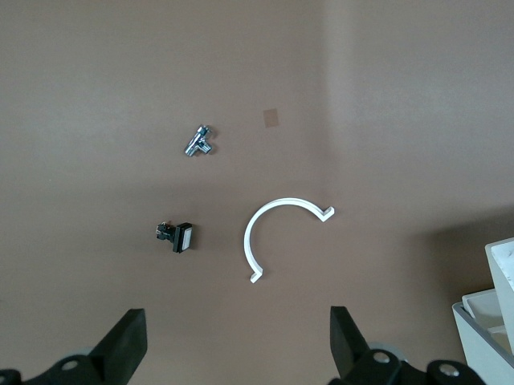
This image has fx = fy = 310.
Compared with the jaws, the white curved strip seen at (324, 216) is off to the right.
